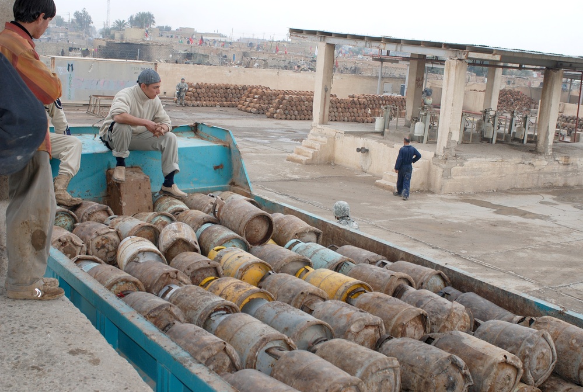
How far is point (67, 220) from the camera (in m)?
5.547
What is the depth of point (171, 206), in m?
6.477
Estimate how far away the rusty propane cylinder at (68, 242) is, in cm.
483.6
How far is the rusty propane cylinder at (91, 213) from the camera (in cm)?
585.2
